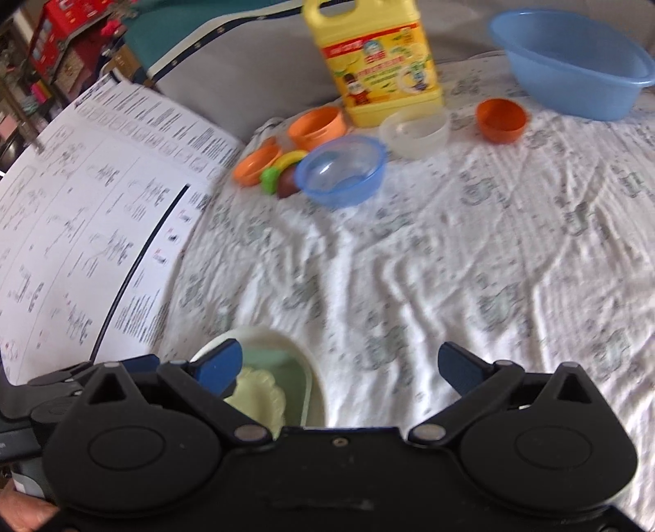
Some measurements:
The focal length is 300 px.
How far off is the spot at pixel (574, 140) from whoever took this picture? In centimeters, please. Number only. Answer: 26.5
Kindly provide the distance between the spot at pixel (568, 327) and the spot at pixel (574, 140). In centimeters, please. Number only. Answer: 24.9
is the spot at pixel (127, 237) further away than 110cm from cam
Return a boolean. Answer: false
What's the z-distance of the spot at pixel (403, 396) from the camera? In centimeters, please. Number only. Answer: 20.4
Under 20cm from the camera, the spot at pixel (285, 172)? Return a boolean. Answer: false
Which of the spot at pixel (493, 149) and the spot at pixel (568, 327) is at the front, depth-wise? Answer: spot at pixel (568, 327)
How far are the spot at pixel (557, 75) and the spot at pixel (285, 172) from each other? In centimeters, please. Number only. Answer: 38.6
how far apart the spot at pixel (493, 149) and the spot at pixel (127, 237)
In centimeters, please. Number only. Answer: 57.5
